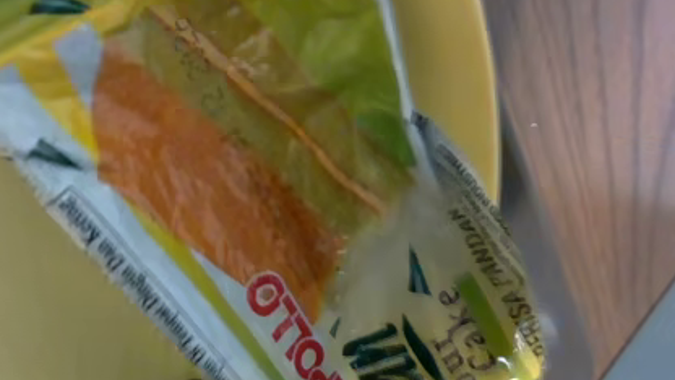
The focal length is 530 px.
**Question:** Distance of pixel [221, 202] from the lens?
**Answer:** about 0.069 m

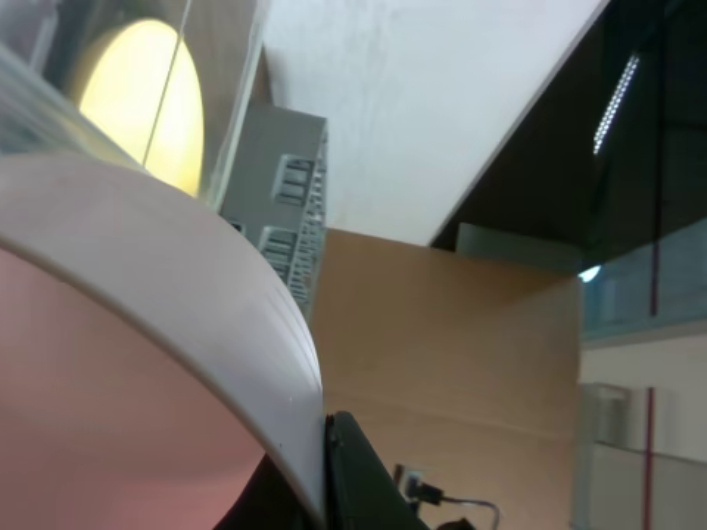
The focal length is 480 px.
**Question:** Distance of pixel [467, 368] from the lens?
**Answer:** about 1.202 m

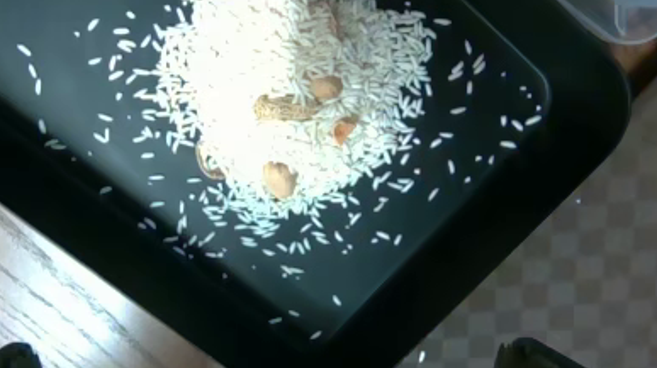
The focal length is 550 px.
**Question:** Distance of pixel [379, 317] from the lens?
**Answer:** about 0.259 m

